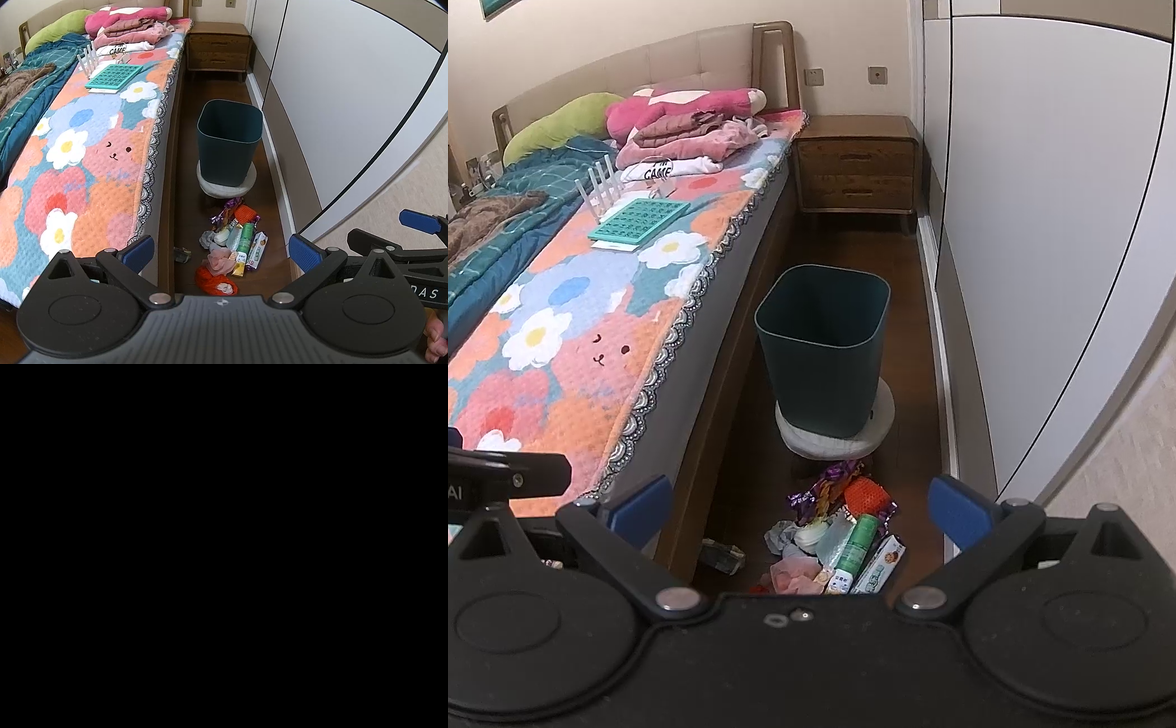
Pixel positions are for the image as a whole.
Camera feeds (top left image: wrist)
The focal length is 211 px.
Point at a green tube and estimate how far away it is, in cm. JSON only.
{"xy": [245, 238], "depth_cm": 89.1}
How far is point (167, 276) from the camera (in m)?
0.590
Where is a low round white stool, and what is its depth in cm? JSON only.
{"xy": [227, 189], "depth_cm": 88.2}
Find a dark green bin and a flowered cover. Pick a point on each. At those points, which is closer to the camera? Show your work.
Dark green bin: pixel (230, 143), depth: about 65.4 cm
Flowered cover: pixel (92, 157), depth: about 53.5 cm
Compare the depths: 53.5 < 65.4
Closer to the camera: flowered cover
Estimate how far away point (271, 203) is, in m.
1.056
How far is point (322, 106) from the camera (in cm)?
60.4
